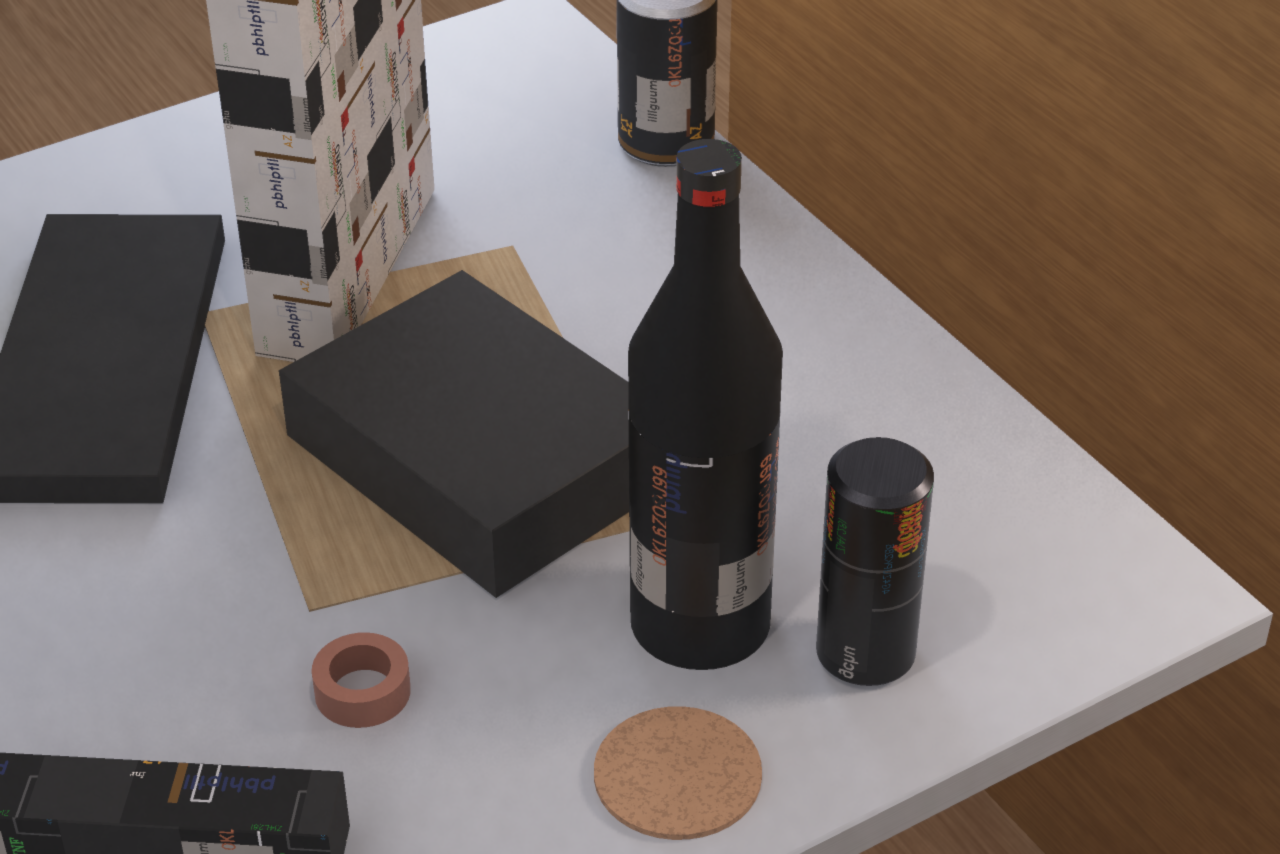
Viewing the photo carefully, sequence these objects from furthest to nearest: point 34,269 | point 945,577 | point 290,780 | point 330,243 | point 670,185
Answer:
point 670,185 > point 34,269 > point 330,243 > point 945,577 > point 290,780

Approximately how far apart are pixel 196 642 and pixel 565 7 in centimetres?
67.6

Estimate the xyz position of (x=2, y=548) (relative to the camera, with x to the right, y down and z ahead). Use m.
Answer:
(-0.356, 0.068, 1.345)

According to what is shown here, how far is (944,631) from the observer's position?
4.244 ft

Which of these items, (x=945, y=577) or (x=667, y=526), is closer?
(x=667, y=526)

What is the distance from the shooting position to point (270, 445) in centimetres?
140.8

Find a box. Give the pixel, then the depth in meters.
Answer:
[469, 429], 1.340 meters

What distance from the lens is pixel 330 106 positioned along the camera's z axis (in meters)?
1.373

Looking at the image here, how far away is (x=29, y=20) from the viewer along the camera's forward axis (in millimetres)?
2970

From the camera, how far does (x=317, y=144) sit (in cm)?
136.1

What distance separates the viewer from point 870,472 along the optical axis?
119.0 cm

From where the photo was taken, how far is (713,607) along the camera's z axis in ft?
4.077

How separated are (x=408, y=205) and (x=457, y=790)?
1.554ft

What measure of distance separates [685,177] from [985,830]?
103.8 cm

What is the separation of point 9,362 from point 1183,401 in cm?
75.5

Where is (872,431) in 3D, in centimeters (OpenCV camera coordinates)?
(13.7, 0.3, 141.8)

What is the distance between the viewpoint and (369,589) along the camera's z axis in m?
1.317

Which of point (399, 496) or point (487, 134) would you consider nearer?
point (399, 496)
